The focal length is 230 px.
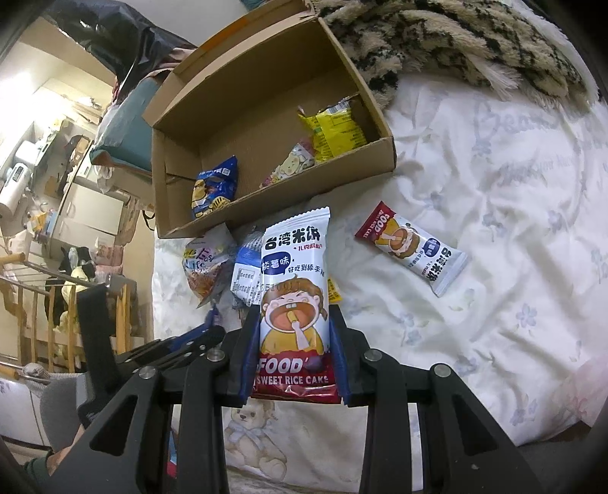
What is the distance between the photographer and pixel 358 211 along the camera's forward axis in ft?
0.764

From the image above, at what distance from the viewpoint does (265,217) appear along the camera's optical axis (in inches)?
11.52

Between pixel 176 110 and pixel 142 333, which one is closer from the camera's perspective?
pixel 176 110

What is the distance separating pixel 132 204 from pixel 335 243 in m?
2.666

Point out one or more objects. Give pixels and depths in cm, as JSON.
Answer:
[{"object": "sweet rice cake packet", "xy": [295, 289], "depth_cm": 11.1}]

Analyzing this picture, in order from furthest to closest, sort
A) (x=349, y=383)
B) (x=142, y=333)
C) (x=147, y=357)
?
(x=142, y=333), (x=147, y=357), (x=349, y=383)

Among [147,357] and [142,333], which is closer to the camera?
[147,357]

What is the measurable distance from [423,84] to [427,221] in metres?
0.198

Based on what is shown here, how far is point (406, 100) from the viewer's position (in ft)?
0.744

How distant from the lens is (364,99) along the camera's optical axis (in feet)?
0.592

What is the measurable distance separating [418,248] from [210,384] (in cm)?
18.2

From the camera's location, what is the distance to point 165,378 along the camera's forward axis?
6.8 cm

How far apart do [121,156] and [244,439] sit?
675mm

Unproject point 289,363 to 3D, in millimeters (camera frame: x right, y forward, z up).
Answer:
(-2, 94, -48)

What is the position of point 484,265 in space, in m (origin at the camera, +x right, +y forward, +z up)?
(0.161, 0.150, -0.011)

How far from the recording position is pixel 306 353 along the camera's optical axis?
9.5 centimetres

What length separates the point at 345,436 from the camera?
0.550 feet

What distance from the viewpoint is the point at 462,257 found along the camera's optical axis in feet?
0.535
